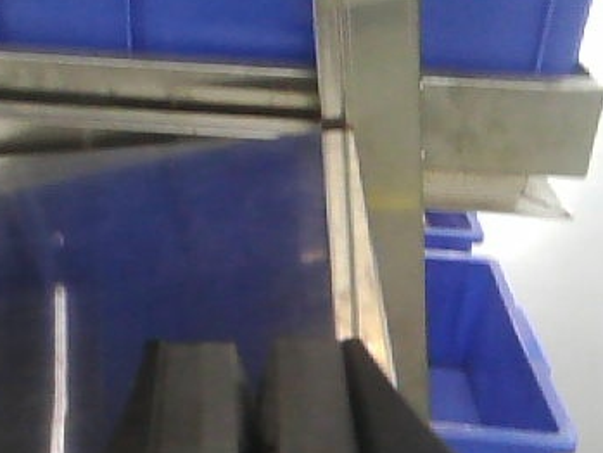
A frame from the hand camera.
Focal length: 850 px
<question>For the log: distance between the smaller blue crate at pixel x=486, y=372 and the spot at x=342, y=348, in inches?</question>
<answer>Close to 42 in.</answer>
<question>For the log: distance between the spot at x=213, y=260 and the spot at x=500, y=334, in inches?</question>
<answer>Close to 29 in.</answer>
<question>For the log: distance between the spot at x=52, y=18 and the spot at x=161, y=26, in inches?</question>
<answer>Close to 3 in.</answer>
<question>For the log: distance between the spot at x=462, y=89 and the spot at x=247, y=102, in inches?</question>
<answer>Close to 6 in.</answer>
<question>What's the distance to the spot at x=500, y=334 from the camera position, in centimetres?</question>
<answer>Approximately 112 cm.</answer>
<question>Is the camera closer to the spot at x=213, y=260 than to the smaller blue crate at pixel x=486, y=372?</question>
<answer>Yes.</answer>
